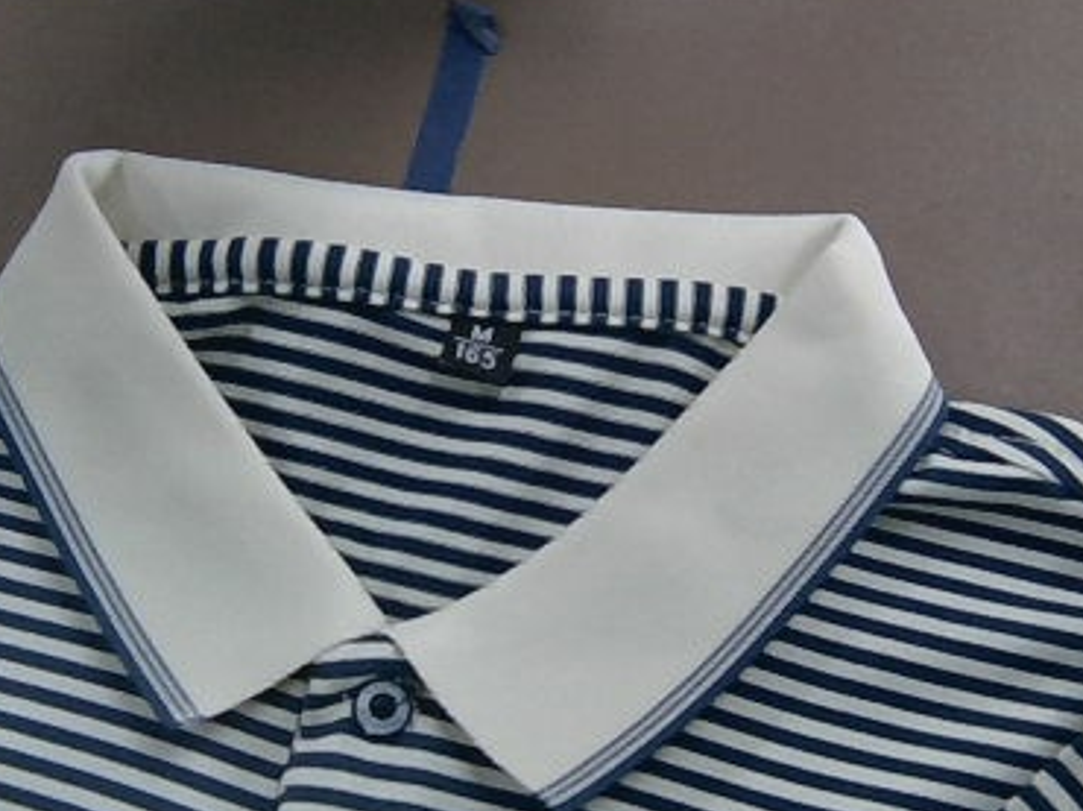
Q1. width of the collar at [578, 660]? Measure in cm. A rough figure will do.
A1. My estimate is 10 cm.

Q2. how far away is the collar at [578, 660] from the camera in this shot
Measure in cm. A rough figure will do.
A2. Estimated at 25 cm.

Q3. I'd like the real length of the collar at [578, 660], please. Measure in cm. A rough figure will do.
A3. Roughly 16 cm at its longest.

